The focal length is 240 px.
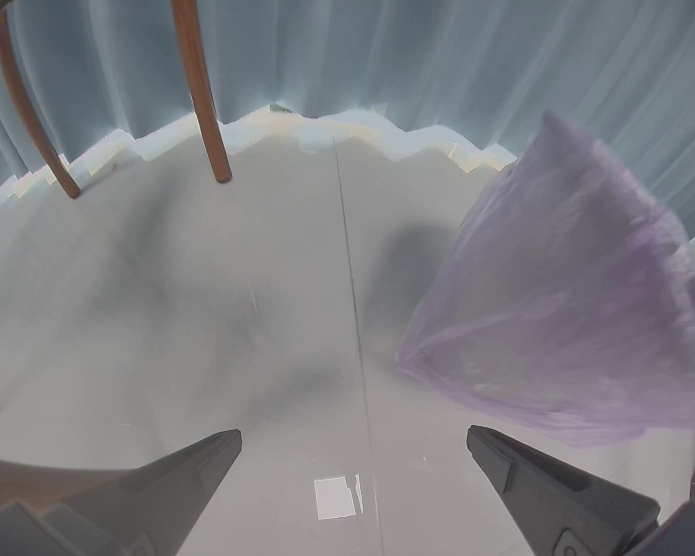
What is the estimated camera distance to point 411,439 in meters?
0.22

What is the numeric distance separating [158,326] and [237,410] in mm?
138

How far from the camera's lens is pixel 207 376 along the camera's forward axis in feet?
0.73

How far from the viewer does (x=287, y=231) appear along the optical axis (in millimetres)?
337

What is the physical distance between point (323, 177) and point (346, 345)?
292 mm

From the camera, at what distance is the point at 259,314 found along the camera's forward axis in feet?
0.88

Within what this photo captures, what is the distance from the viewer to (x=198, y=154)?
0.41 metres

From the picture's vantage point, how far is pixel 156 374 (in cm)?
21.0

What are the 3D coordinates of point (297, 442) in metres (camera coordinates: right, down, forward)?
(-0.050, 0.159, 0.204)

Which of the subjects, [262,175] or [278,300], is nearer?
[278,300]

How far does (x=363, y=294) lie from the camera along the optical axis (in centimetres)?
30.4

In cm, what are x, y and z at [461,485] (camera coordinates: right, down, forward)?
(12.8, 22.6, 19.6)

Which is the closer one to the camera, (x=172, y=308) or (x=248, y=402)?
(x=248, y=402)

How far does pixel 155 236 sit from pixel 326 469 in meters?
0.37

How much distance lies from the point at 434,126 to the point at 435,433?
67.3 cm

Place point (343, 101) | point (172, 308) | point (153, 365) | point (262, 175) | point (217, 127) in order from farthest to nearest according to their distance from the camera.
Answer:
point (343, 101) > point (262, 175) > point (217, 127) > point (172, 308) > point (153, 365)

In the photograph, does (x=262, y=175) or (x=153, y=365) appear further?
(x=262, y=175)

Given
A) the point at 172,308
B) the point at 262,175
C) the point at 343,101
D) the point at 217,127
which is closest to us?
the point at 172,308

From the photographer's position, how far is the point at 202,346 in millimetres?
237

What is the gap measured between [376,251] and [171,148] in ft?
1.53

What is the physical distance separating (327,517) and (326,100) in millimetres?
647

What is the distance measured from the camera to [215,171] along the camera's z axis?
13.89 inches

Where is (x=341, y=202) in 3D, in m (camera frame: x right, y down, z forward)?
(-0.009, -0.121, 0.386)
